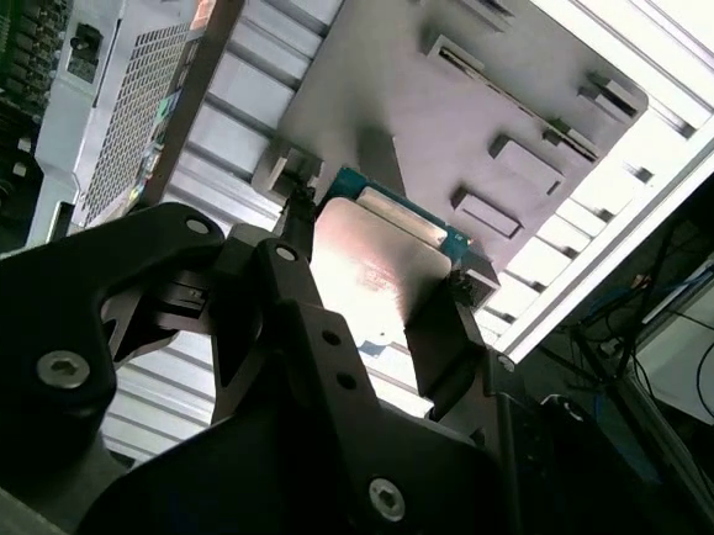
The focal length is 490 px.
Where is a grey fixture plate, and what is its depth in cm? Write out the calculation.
Location: (374, 79)
Edges: (324, 44), (579, 181)
Apparent size = √((579 - 324)² + (181 - 44)²) = 289 px
True size ≈ 21.5 cm
Distance from the camera = focal length × true size / apparent size = 490 × 21.5 / 289 = 36.5 cm
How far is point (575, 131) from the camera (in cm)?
33.2
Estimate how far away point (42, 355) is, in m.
0.06
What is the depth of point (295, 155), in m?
0.36
